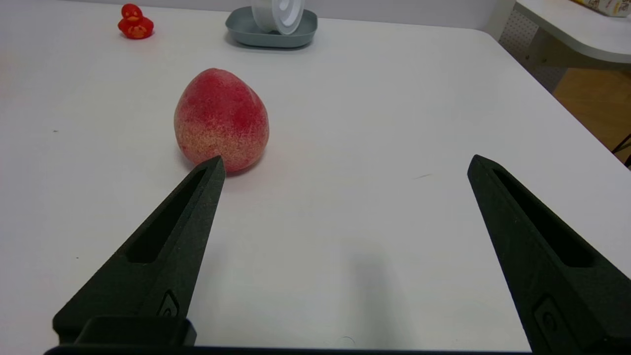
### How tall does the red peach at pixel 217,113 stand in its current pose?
~0.075 meters

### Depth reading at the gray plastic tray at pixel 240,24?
~0.501 meters

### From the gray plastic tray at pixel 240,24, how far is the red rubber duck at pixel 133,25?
~0.151 meters

